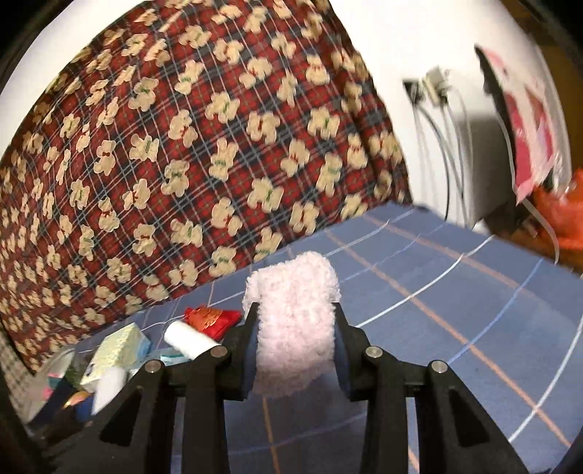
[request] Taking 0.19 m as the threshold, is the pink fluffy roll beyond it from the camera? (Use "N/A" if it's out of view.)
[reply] no
